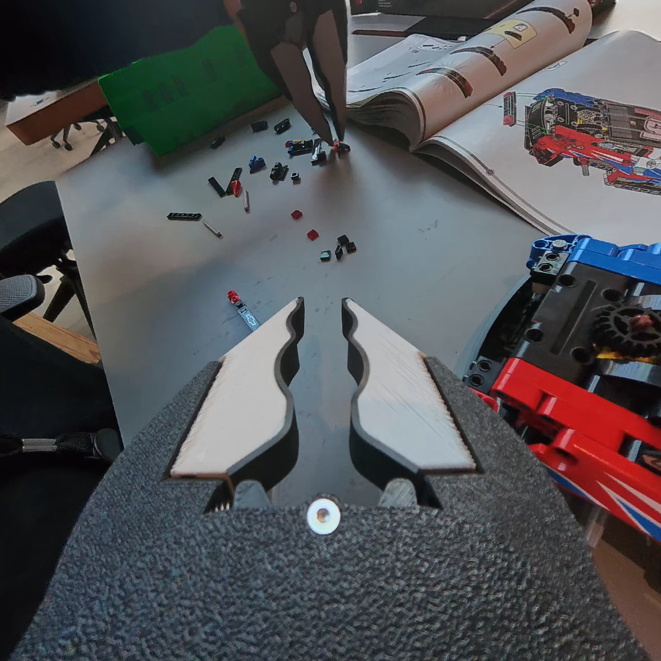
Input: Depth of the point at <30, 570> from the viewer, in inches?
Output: 5.8 inches
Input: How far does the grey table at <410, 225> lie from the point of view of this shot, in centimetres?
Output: 24.1 centimetres
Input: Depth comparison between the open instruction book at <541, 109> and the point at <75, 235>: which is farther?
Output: the point at <75, 235>
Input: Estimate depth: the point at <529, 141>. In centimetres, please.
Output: 23.2 centimetres
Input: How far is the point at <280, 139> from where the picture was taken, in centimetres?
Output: 38.1 centimetres
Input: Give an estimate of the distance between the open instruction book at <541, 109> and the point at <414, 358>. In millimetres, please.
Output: 279 millimetres
